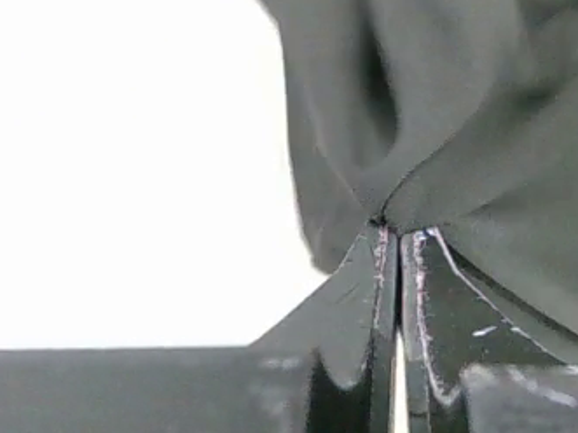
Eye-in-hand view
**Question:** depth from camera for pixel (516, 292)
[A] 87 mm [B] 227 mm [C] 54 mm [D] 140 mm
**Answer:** B

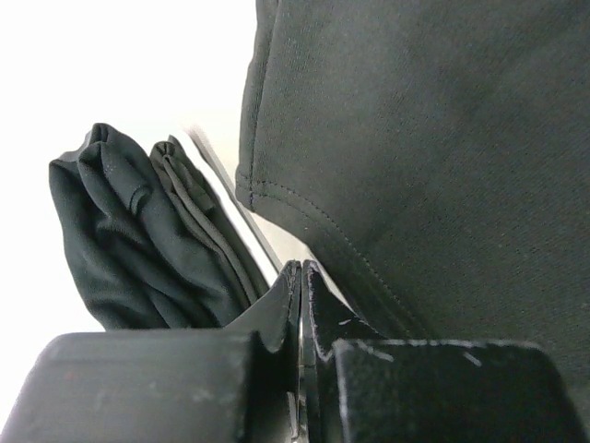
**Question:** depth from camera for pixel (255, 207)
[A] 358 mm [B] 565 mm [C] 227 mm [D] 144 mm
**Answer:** D

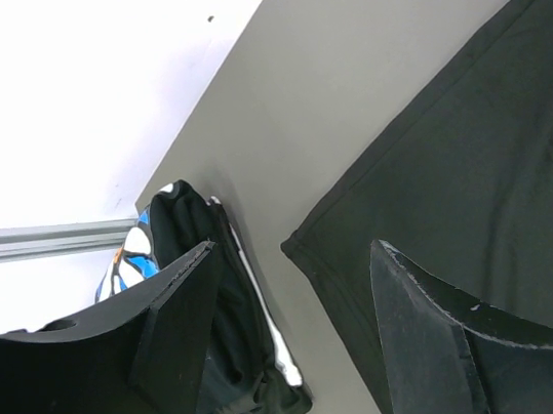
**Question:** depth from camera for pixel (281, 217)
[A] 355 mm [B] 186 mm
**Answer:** A

